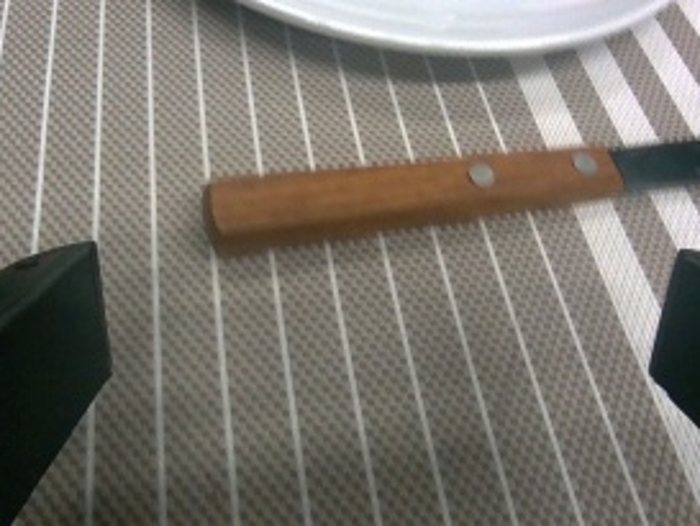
Can you tell if the wooden-handled knife located at (406, 191) is more than 50 mm away from the camera?

yes

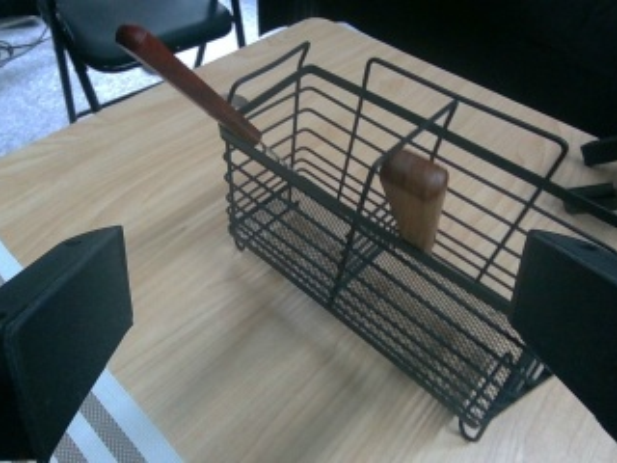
Can you tell if the basket located at (411, 290) is more than 600 mm away from the camera?

no

